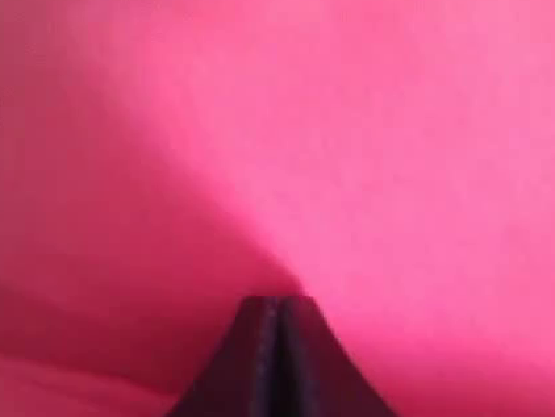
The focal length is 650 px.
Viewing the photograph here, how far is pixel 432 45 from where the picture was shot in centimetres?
11.4

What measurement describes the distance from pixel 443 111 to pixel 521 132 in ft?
0.047

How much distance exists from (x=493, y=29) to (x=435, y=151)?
0.024m

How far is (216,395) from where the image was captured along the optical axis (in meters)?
0.084

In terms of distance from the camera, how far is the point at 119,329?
0.401ft

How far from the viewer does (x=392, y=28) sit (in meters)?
0.114

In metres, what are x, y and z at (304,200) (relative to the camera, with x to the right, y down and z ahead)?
(0.005, -0.001, 0.119)

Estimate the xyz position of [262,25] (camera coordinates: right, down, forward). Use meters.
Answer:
(-0.003, -0.032, 0.113)

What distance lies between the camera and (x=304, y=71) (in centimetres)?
11.5

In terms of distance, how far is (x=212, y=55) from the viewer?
11.4cm

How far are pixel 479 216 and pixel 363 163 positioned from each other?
2.3 centimetres

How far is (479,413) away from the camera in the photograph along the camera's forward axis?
12.5 centimetres

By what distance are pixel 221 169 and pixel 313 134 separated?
0.018 meters

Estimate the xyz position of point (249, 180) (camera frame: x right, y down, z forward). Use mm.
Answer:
(-5, -5, 118)

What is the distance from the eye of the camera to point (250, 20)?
0.371ft

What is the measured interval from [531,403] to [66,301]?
0.089 metres

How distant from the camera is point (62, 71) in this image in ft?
0.376

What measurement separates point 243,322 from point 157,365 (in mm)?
27
